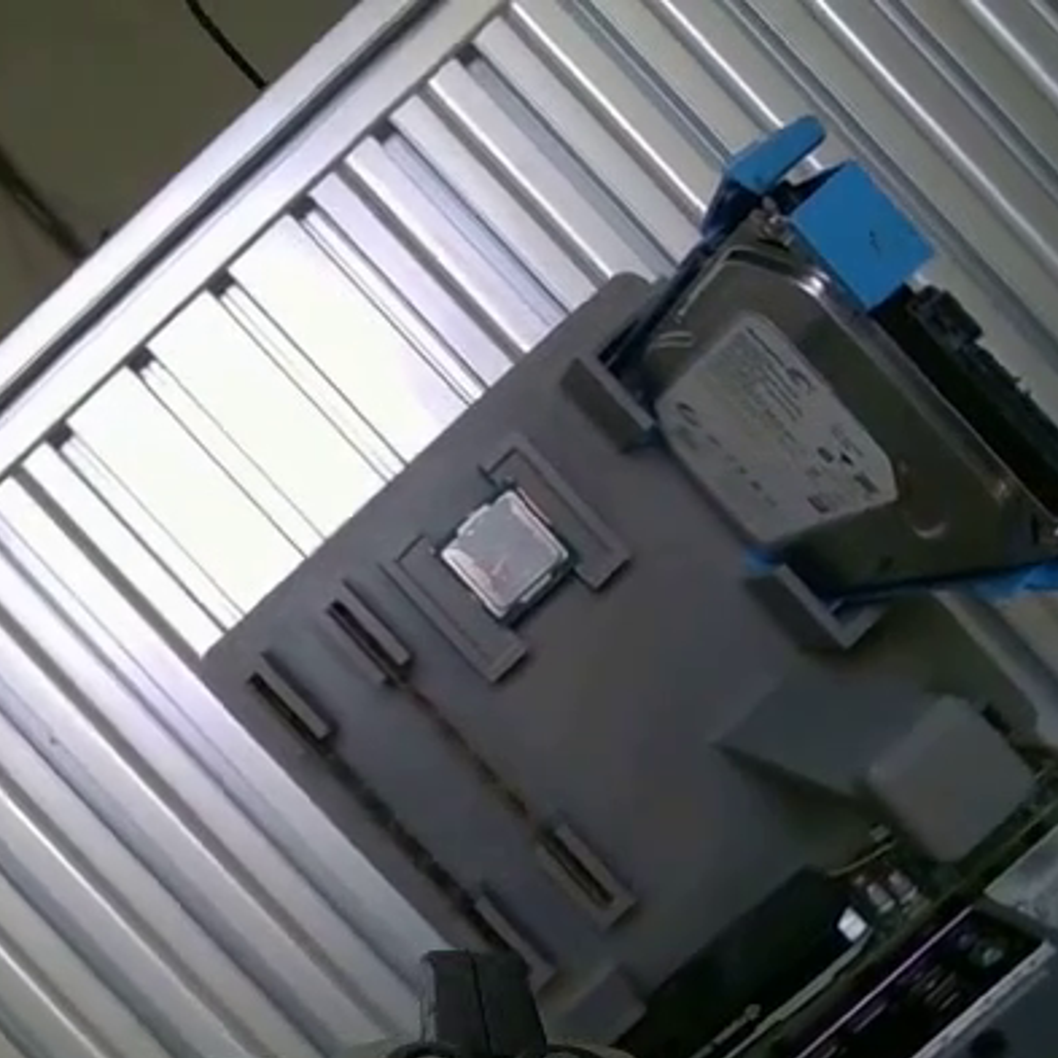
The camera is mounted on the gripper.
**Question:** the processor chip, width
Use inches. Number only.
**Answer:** 1.3

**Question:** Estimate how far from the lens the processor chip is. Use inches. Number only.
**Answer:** 14.1

